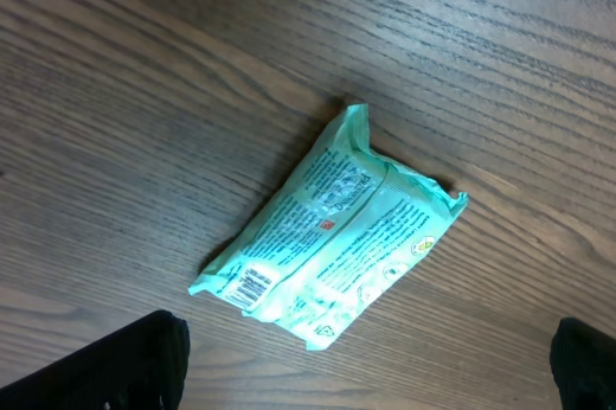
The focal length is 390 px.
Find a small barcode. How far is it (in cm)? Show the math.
Pixel: (255, 283)
Opposite edges: (238, 281), (260, 299)
Apparent size = √((260 - 238)² + (299 - 281)²) = 28 px
Physical size ≈ 1.4 cm
Distance from the camera = focal length × physical size / apparent size = 390 × 1.4 / 28 = 19.5 cm
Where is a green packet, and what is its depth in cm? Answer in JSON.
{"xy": [358, 215], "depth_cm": 16.5}
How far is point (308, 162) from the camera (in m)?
0.159
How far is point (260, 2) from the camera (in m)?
0.151
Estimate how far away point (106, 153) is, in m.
0.170
